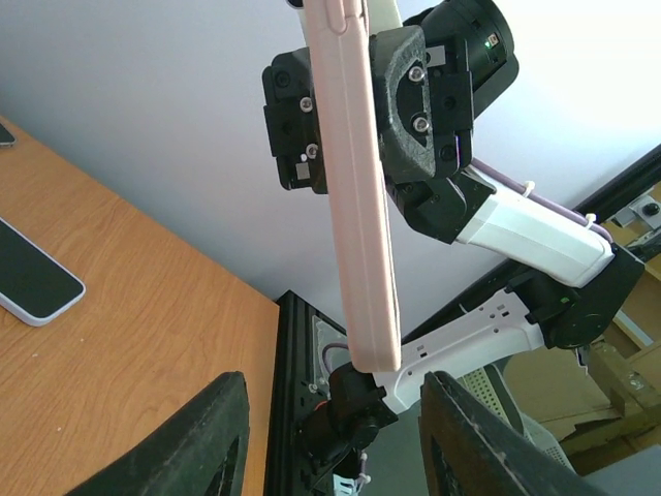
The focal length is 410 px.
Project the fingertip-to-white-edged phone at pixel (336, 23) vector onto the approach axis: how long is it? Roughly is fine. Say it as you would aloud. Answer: twenty-six millimetres
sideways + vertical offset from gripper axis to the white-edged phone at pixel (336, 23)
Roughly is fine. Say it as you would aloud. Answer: right by zero millimetres and up by seventy-nine millimetres
